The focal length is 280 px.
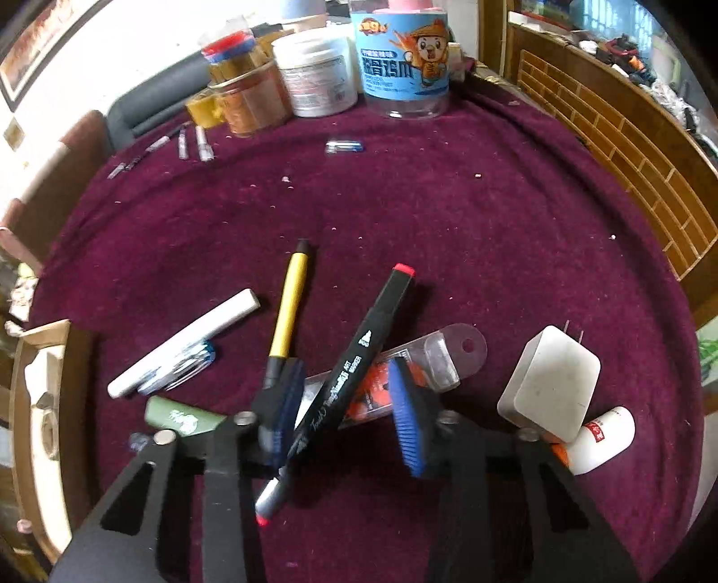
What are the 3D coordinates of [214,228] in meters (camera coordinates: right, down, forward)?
(-0.110, -0.055, 0.210)

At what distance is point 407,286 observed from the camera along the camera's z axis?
13.4 cm

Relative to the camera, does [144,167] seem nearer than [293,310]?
No

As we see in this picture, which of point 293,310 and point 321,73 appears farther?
point 321,73

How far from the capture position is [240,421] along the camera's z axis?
0.244ft

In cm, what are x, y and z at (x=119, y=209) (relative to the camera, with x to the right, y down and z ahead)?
(-31.6, -11.9, 27.7)

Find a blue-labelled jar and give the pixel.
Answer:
(404, 58)

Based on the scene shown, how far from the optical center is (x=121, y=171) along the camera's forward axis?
1.152ft

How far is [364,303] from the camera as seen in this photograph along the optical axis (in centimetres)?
15.8

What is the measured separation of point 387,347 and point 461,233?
92 mm

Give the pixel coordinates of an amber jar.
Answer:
[251, 99]

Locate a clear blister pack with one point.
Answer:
(431,359)

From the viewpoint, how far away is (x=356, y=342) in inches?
4.72

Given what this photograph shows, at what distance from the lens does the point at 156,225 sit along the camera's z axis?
0.234m

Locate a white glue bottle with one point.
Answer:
(601, 437)

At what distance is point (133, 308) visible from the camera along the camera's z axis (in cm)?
18.8

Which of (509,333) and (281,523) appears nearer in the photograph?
(281,523)

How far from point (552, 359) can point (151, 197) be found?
16.02 inches

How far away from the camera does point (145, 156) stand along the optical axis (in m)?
0.346

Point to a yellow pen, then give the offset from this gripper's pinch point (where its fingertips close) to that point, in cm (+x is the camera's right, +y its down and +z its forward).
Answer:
(290, 310), offset (-3.2, -2.7, 2.6)

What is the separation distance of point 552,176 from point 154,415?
35.6 cm

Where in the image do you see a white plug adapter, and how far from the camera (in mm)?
[550,386], 98 mm

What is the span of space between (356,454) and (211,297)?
139 millimetres
